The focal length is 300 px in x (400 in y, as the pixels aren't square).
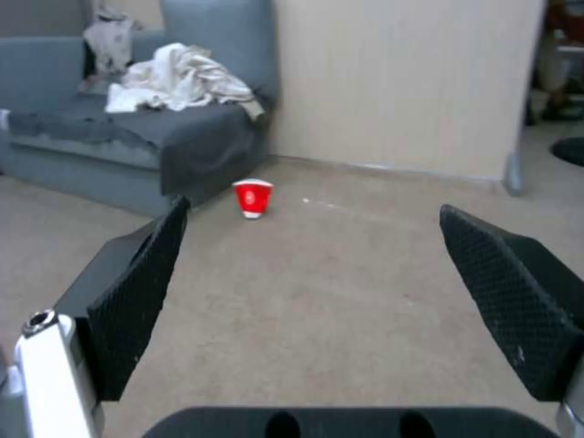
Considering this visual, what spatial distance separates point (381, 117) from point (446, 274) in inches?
29.69

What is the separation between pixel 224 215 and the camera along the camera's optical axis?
3.862ft

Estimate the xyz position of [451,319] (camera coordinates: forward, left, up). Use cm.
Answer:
(68.8, -37.1, -17.3)

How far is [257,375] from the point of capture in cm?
61.0

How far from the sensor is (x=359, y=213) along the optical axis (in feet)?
3.712

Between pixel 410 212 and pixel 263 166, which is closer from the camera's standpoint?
pixel 410 212

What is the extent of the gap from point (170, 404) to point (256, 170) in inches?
43.25

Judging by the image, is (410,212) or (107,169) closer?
(410,212)

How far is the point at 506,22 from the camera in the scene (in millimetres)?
1118

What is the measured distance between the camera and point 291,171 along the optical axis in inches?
59.82

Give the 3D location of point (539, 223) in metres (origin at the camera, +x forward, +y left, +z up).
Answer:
(1.001, -0.847, -0.006)

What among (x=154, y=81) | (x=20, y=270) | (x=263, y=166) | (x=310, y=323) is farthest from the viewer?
(x=263, y=166)

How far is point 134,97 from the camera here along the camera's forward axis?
130.0 centimetres

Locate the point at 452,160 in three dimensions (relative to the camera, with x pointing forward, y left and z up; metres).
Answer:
(1.327, -0.723, 0.204)

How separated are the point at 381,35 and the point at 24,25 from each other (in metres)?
1.983

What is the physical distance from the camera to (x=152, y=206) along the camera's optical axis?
3.813 feet

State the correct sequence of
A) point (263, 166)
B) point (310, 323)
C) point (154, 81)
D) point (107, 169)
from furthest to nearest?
point (263, 166) > point (154, 81) > point (107, 169) > point (310, 323)

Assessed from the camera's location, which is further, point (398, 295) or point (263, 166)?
point (263, 166)

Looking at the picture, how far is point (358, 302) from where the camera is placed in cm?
75.7

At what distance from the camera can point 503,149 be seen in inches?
48.72

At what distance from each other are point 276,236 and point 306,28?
2.762 feet

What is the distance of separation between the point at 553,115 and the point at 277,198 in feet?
6.569

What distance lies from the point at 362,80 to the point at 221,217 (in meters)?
0.811
